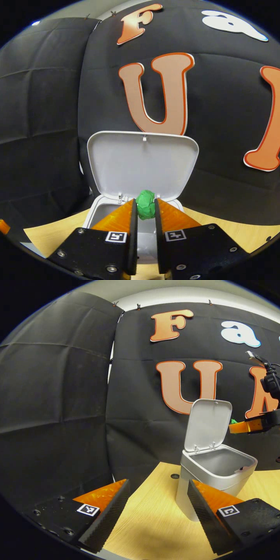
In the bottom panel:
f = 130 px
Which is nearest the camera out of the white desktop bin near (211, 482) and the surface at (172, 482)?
The white desktop bin near (211, 482) is nearer the lens.
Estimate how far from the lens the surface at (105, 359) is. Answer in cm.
65 cm from the camera.
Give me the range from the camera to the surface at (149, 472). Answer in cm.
It's 84 cm away.
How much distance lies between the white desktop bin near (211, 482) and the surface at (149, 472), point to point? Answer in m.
Roughly 0.67 m in a straight line.
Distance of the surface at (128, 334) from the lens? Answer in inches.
About 25 in from the camera.
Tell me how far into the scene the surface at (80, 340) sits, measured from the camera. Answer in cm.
Roughly 47 cm.
